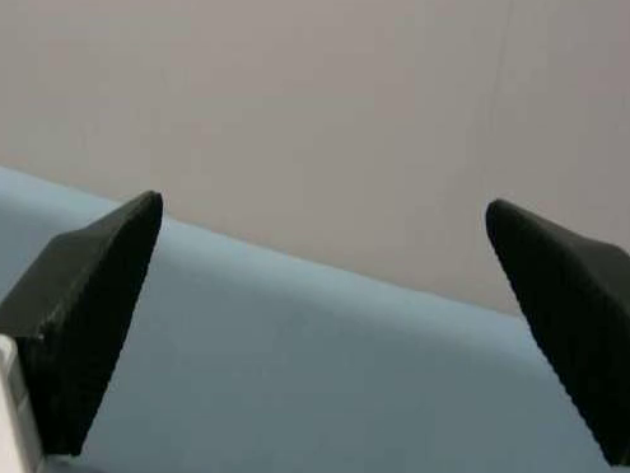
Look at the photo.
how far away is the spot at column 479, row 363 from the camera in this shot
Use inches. Around 26.8 inches
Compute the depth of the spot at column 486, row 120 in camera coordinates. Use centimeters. Around 71.0 centimeters
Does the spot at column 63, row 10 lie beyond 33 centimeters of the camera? Yes
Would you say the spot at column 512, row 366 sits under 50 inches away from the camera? Yes
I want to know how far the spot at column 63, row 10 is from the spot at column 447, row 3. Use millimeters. Around 737 millimeters
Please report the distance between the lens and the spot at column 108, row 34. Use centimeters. Around 77.1 centimeters
